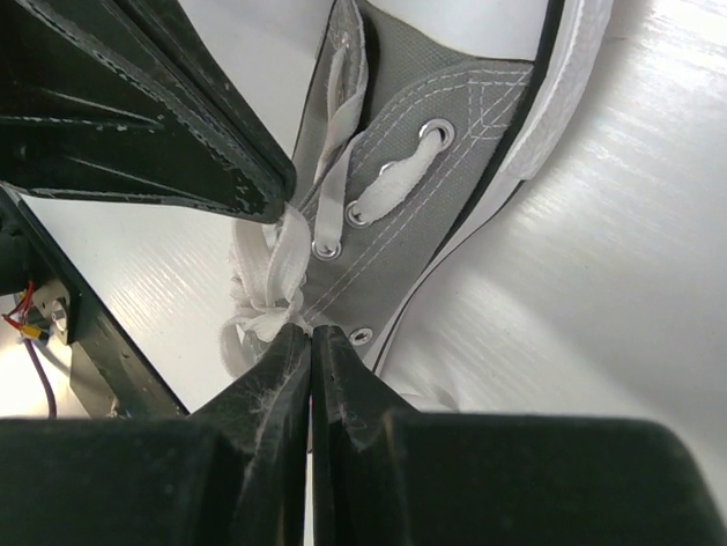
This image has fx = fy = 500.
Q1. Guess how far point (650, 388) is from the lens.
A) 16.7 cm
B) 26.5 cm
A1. A

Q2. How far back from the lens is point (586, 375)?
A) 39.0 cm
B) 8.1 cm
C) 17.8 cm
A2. C

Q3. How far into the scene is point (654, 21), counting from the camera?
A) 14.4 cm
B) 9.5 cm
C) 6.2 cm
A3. A

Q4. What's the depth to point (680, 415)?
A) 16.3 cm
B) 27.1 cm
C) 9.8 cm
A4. A

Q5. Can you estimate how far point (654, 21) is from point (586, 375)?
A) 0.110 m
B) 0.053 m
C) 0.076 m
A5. A

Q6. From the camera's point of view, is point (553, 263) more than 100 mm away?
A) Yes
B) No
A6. A

